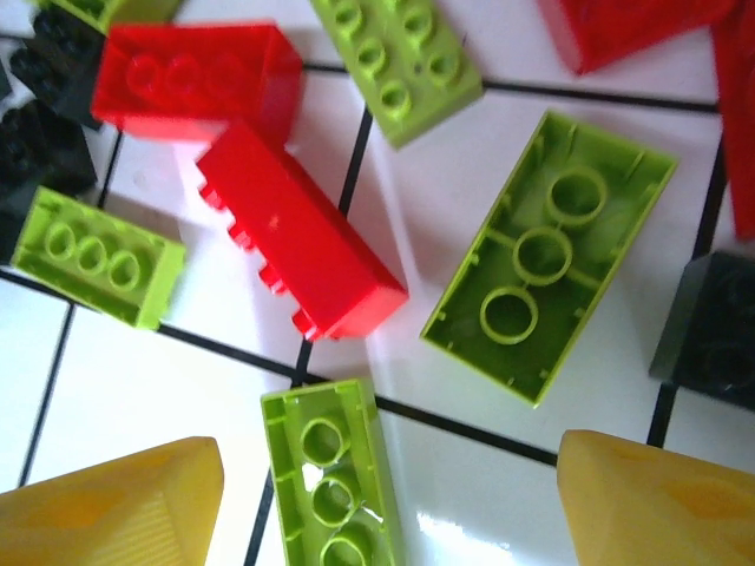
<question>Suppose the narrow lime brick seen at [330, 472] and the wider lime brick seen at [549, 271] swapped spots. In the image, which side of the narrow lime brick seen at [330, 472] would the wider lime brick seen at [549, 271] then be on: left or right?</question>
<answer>left</answer>
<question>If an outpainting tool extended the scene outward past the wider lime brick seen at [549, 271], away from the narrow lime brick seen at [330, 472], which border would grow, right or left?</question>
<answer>right</answer>
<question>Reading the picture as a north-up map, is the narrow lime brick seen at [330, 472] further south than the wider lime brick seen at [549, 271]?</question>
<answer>yes</answer>
